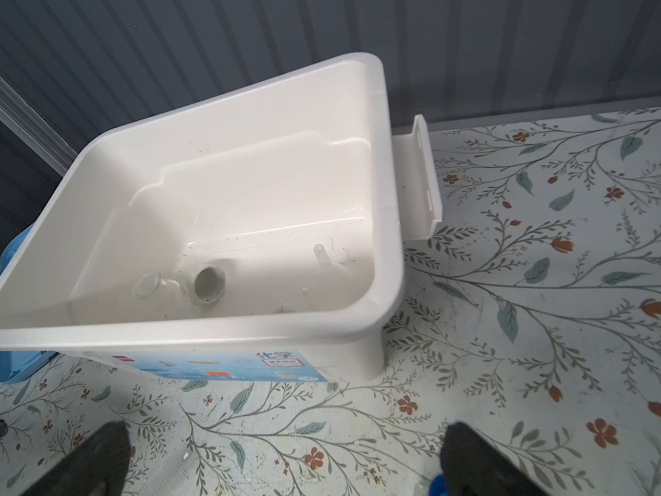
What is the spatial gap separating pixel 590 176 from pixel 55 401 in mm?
656

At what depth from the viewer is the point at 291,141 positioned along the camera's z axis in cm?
33.3

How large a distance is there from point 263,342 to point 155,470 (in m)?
0.249

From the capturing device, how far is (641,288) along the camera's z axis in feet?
0.985

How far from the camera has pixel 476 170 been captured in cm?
40.8

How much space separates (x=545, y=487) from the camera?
0.241 meters

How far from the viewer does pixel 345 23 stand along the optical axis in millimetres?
414

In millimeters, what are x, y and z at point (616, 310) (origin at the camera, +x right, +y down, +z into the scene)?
(226, 47, 295)

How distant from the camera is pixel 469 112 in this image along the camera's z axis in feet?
1.575

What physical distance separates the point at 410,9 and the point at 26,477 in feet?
2.178

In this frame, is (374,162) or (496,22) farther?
(496,22)

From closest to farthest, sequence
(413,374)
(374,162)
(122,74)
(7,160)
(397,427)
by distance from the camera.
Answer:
(374,162) → (397,427) → (413,374) → (122,74) → (7,160)

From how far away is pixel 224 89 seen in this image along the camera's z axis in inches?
20.28

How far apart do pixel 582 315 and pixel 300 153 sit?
283 mm

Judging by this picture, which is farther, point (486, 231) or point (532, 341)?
point (486, 231)

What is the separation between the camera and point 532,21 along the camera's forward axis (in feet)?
1.274

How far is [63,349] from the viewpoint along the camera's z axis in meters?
0.186

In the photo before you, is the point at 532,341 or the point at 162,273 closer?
the point at 532,341

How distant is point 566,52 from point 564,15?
0.040 m

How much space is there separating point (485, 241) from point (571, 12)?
24.1cm

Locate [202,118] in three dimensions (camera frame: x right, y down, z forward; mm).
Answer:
(-131, -123, 317)

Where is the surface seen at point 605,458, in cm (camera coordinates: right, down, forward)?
(18.2, 13.3, 24.4)

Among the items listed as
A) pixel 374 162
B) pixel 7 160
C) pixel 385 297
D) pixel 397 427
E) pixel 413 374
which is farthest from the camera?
pixel 7 160
